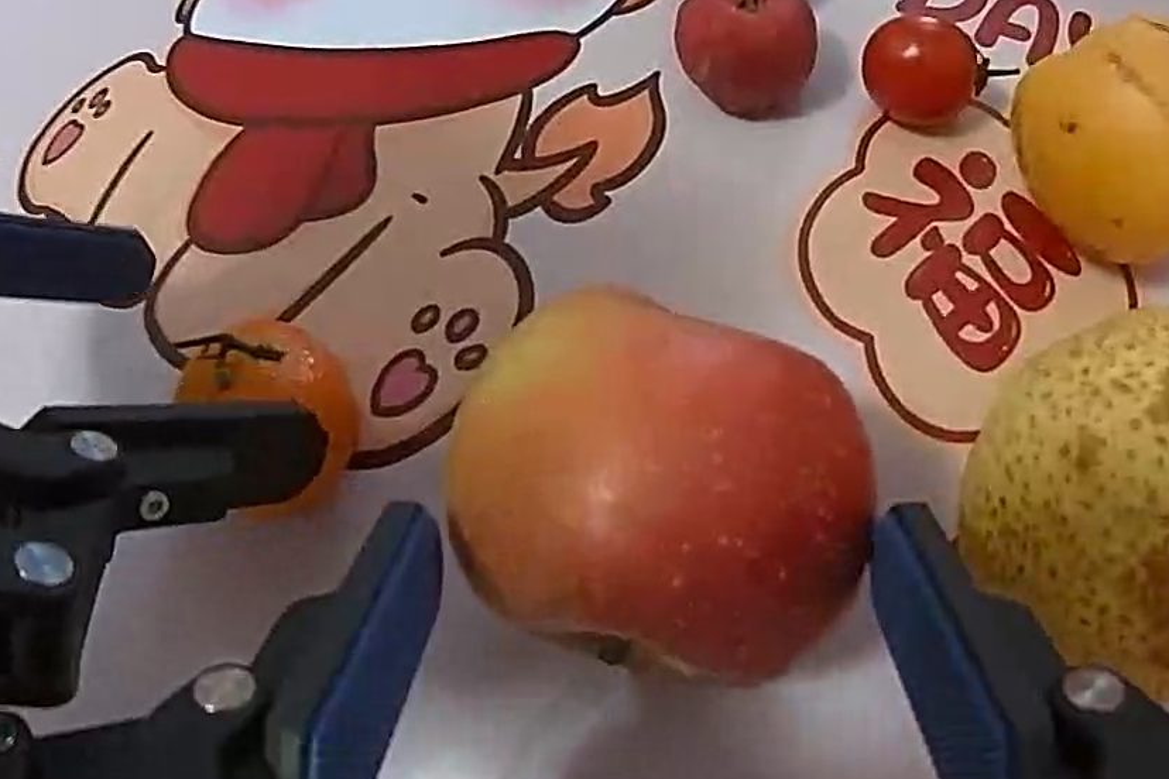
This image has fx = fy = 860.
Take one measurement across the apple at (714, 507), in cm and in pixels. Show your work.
Actual size ≈ 6.2 cm
Edges: (455, 420), (865, 558)
Apparent size = √((865 - 455)² + (558 - 420)²) = 433 px
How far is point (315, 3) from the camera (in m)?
0.257
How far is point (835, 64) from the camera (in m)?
0.219
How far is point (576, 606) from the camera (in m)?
0.105
